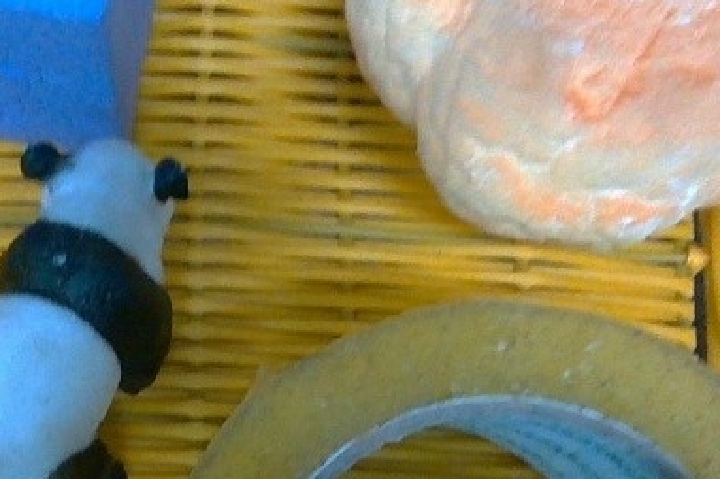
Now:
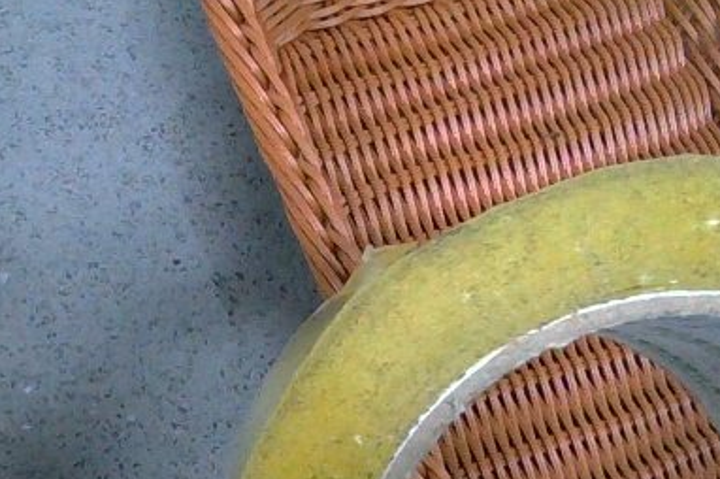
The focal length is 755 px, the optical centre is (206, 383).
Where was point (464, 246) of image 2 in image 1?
moved
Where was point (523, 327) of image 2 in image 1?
moved
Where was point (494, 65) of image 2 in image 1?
out of view
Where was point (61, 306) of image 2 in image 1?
out of view
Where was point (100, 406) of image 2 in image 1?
out of view
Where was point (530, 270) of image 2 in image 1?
moved
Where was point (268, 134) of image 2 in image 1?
out of view
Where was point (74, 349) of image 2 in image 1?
out of view
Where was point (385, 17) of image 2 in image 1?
out of view
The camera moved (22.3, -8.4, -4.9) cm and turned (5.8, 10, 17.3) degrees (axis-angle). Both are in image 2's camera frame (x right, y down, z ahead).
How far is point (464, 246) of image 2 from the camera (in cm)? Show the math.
Same point in image 1: it moved, so can't triangulate
Estimated depth ≈ 8.6 cm
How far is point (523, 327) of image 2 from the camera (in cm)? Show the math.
Same point in image 1: it moved, so can't triangulate
Estimated depth ≈ 8.5 cm
